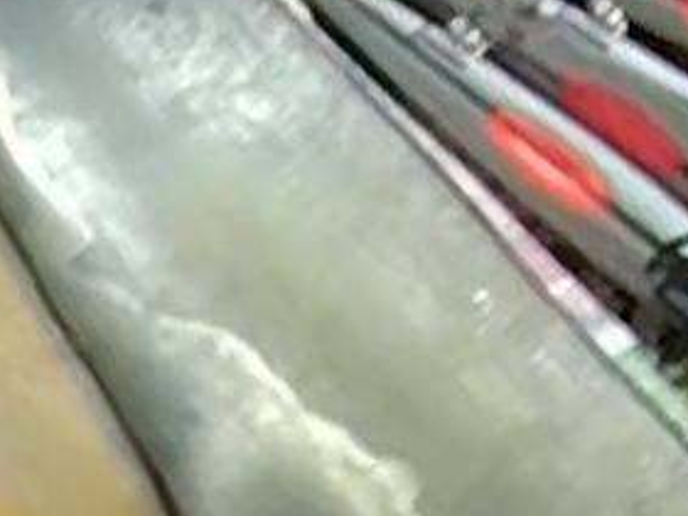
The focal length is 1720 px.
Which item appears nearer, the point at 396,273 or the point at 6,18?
the point at 396,273

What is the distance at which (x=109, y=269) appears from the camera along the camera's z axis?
0.867 ft

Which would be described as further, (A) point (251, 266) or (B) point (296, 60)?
(B) point (296, 60)

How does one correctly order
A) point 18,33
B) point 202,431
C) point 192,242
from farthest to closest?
1. point 18,33
2. point 192,242
3. point 202,431

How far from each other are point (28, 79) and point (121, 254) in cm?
4.4

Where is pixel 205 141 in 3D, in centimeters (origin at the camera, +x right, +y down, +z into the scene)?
(-2.3, -1.9, 28.7)

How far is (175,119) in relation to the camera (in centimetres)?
28.8

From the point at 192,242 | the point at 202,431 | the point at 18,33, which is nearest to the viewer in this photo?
the point at 202,431

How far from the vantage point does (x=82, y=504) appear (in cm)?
24.1

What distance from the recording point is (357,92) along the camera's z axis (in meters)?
0.299

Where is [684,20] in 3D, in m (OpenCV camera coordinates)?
(0.056, -0.039, 0.292)

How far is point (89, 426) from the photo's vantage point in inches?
9.74

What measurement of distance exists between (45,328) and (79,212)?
0.022m

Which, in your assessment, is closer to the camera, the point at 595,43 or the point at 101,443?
the point at 101,443

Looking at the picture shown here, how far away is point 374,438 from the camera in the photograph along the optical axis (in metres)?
0.248

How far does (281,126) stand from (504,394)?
6.4cm

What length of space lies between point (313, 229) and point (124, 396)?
45 mm

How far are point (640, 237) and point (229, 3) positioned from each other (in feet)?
0.291

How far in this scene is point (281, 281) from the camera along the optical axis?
0.873ft

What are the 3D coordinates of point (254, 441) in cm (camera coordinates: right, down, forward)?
(-1.3, 2.6, 24.5)

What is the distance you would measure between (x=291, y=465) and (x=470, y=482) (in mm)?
26

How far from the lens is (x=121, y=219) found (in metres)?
0.271

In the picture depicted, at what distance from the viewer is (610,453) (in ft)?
0.832
